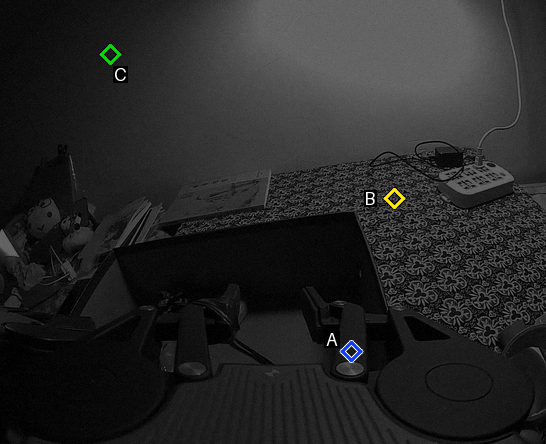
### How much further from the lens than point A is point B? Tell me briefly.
by 16 inches

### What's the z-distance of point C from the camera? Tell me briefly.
That's 20 inches.

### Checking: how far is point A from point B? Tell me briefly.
~18 inches

